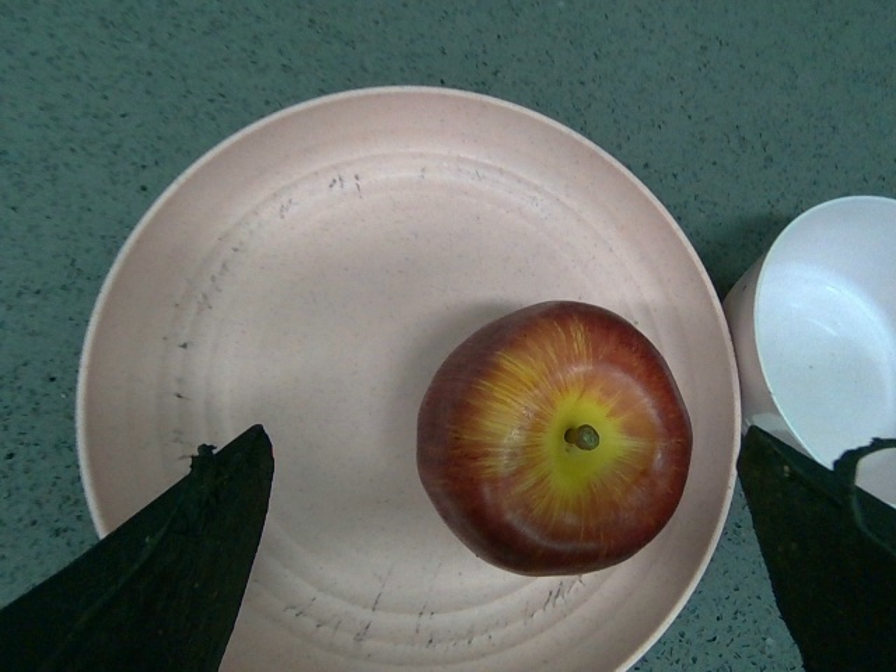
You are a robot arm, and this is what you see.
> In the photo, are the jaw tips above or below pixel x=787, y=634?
In the photo, the jaw tips are above pixel x=787, y=634.
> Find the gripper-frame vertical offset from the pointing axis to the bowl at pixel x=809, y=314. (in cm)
In the tool frame, the vertical correction needed to align with the bowl at pixel x=809, y=314 is 4.8 cm down.
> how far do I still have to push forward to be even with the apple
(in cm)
Still 3.5 cm.
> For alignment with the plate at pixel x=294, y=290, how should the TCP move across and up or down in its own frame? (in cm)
The gripper should go 6.9 cm left and 2.3 cm down.
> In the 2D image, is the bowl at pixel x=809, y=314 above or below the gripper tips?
In the 2D image, the bowl at pixel x=809, y=314 is above the gripper tips.
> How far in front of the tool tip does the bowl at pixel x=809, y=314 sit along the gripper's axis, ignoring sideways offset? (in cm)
14.8 cm in the pointing direction.
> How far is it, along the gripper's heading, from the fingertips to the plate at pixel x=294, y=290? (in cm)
It's 11.9 cm.
